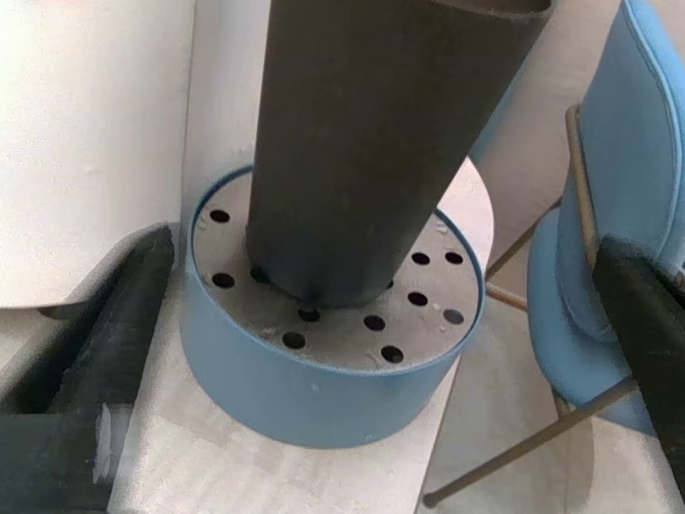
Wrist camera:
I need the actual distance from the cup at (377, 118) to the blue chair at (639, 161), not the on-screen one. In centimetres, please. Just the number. 61.2
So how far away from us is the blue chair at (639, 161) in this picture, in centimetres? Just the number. 66.4
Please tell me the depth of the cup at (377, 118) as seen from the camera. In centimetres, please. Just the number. 15.6
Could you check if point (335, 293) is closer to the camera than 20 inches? Yes.
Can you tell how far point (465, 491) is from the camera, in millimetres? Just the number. 1100
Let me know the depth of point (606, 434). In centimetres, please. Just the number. 129.1
